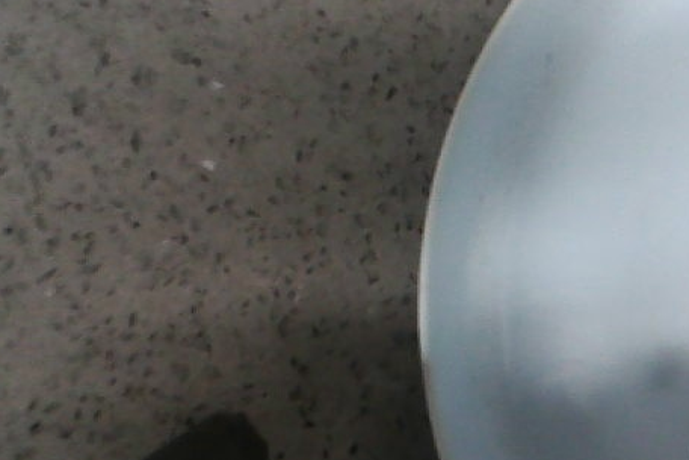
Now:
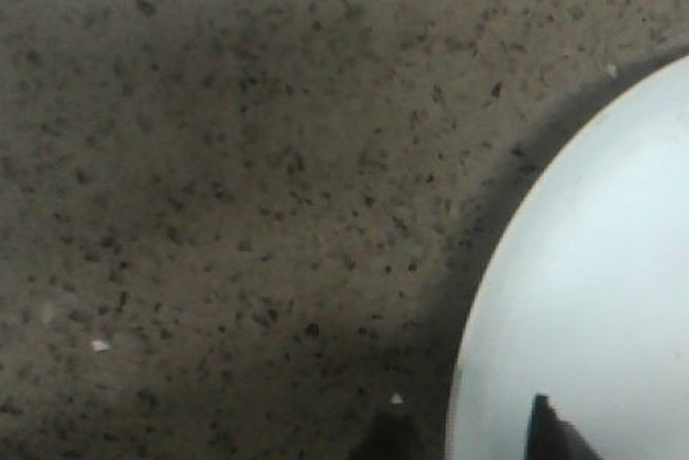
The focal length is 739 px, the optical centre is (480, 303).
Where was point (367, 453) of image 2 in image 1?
on the gripper
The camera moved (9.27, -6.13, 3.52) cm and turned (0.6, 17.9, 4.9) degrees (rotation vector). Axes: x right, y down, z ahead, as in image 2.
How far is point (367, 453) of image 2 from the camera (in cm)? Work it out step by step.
Same point in image 1: it moves with the camera, so can't triangulate
Depth by eye ≈ 11.0 cm
